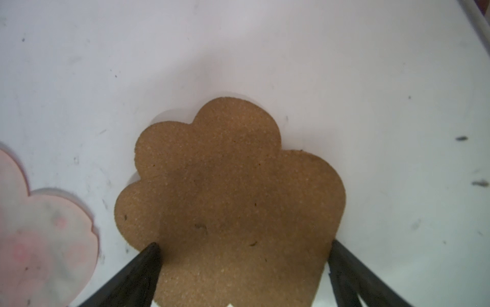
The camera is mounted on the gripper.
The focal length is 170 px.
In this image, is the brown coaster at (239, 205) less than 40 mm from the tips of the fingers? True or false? True
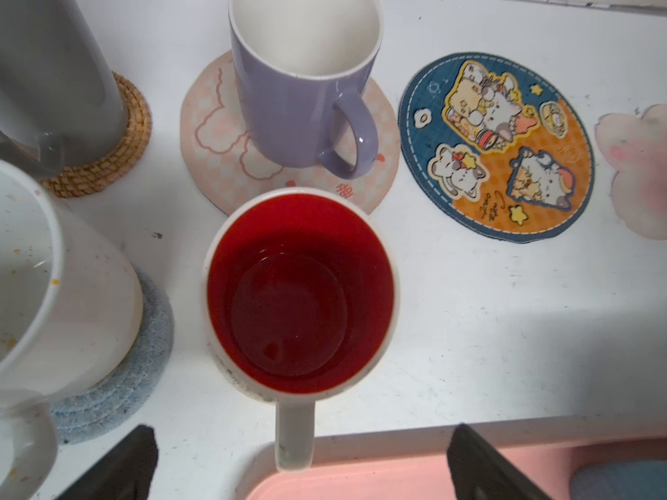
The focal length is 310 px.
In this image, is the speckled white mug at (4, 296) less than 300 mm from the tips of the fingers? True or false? True
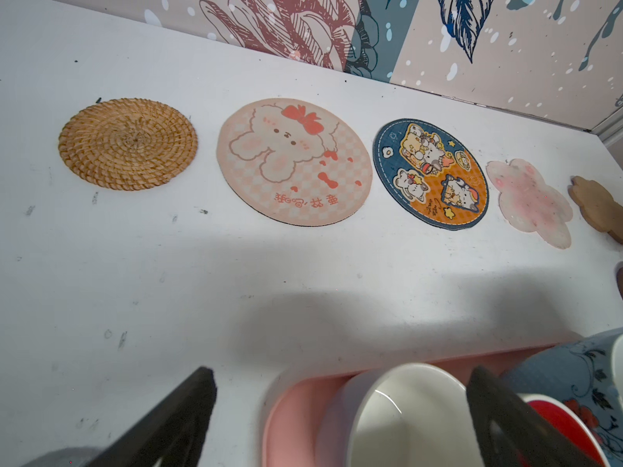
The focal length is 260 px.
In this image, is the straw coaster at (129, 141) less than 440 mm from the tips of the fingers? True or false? True
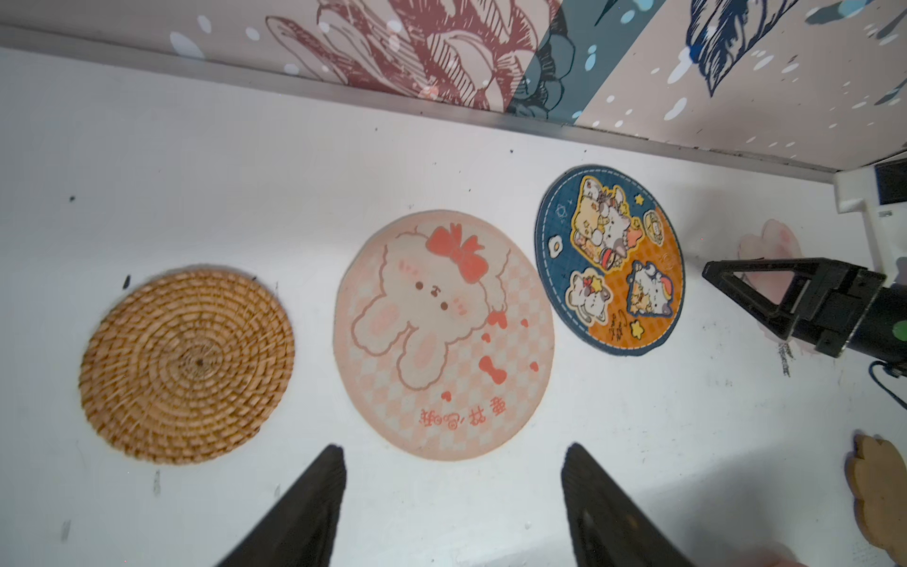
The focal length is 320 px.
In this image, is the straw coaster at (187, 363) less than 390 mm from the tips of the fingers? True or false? True
